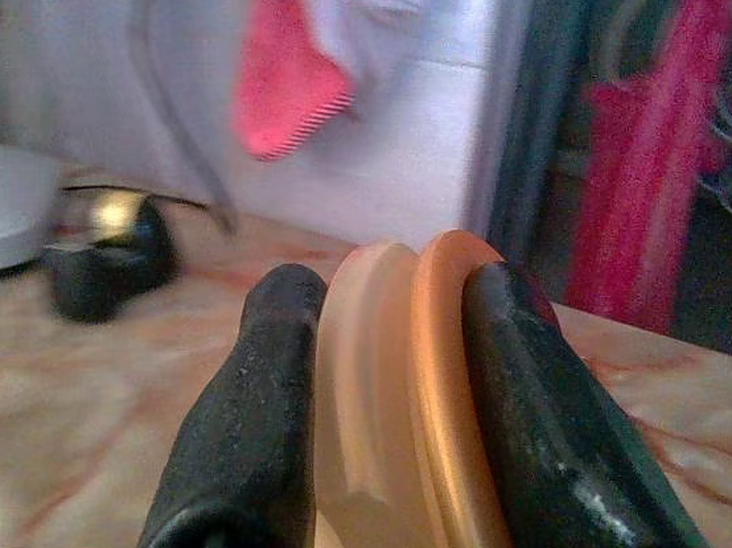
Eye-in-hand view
### camera to the point at <278, 305> distance pls
8.4 cm

### Report the depth value at the point at <56, 202>.
46.9 cm

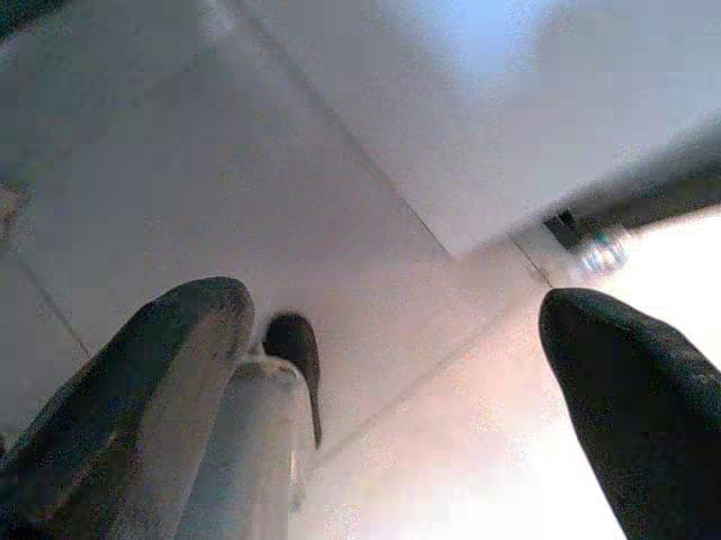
### camera to the point at <439, 438> distance pls
59.6 cm

### Report the depth value at the point at <11, 227>.
65.2 cm

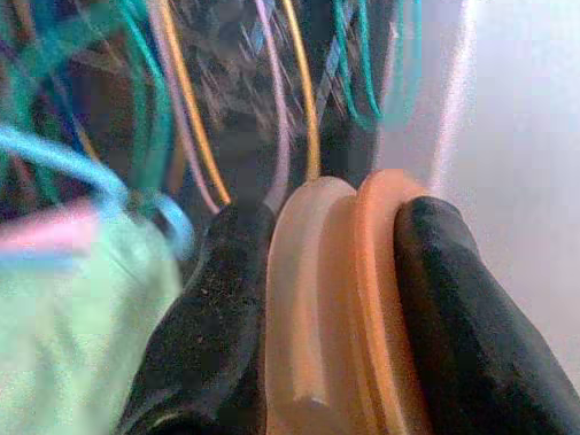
### camera to the point at <422, 16> distance pls
44.7 cm

### Report the depth value at the point at <358, 153>.
50.0 cm

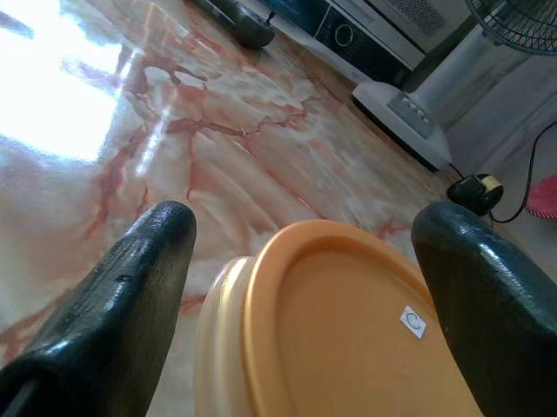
### camera to the point at <75, 222> distance pls
14.6 cm

### Report the depth value at the point at <117, 167>.
18.3 cm

